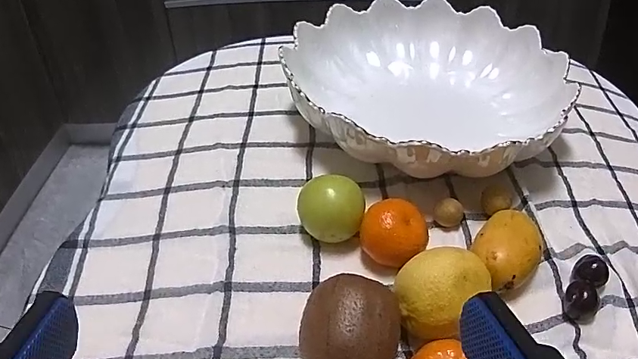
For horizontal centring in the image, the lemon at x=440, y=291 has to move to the left.
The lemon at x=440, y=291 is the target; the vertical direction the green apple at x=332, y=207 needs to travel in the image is down.
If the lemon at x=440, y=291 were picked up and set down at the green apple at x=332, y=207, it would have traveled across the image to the left.
